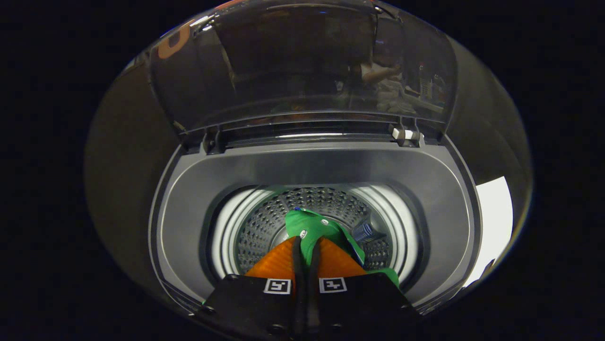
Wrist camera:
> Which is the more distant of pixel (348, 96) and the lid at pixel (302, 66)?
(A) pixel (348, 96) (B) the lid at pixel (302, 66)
(A)
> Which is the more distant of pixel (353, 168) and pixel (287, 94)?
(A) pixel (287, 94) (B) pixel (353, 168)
(B)
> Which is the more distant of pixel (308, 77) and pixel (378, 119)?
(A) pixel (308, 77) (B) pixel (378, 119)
(B)
